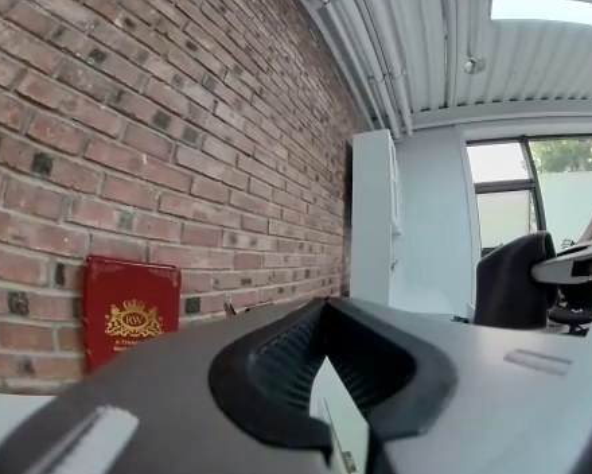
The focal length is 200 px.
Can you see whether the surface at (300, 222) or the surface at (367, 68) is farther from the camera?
surface at (367, 68)

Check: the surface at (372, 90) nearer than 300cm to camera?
yes

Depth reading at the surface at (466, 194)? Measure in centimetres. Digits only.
187

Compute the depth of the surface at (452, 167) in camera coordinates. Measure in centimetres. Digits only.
195

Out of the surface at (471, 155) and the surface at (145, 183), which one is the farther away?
surface at (471, 155)

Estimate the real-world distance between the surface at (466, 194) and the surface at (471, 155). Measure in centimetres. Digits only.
77

